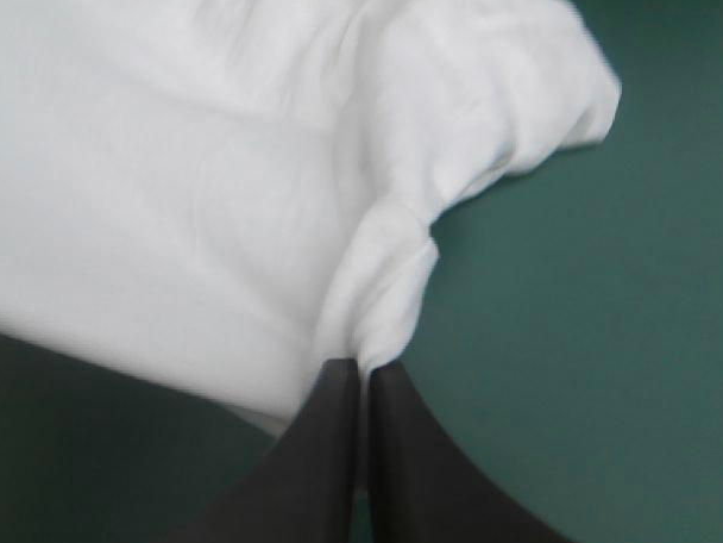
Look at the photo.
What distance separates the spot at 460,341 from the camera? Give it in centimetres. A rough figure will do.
22

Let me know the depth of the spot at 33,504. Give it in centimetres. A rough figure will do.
20

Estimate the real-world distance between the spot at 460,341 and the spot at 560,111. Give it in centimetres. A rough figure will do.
10

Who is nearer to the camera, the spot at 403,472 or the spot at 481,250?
spot at 403,472

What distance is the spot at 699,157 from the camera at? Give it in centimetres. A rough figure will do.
25

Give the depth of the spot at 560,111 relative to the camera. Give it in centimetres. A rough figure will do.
24

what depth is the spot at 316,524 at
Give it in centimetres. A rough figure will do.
7

